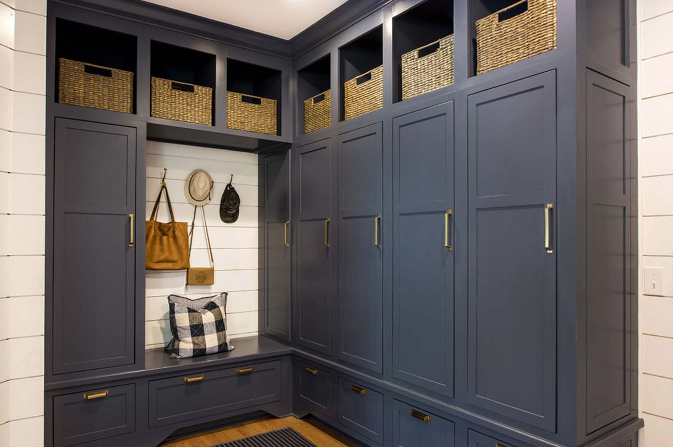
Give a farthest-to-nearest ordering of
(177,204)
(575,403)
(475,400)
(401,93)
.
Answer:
(177,204) → (401,93) → (475,400) → (575,403)

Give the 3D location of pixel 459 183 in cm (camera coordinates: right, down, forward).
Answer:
(59, -19, 225)

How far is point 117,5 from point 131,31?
16 cm

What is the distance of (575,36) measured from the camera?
1.83 metres

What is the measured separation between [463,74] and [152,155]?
7.50ft

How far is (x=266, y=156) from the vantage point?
3.82m

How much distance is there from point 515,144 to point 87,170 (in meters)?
2.33

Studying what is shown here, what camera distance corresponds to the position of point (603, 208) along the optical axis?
194cm

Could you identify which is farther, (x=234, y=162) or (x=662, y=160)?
(x=234, y=162)

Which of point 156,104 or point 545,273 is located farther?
point 156,104

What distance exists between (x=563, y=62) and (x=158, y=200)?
2746 mm

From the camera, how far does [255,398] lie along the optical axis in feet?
10.9

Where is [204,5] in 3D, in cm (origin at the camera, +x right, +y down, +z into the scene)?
(-82, -135, 292)

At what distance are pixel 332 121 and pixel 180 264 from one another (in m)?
1.53

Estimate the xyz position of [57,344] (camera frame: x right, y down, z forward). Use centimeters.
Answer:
(-157, 68, 263)

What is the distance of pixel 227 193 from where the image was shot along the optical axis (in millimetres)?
3725

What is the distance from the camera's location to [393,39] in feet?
8.77

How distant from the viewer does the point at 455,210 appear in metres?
2.27

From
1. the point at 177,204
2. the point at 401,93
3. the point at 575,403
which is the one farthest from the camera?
the point at 177,204

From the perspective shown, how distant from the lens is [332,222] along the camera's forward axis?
122 inches

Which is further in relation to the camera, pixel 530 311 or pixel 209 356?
pixel 209 356

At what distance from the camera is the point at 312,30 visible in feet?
10.6

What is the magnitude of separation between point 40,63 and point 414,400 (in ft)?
8.32
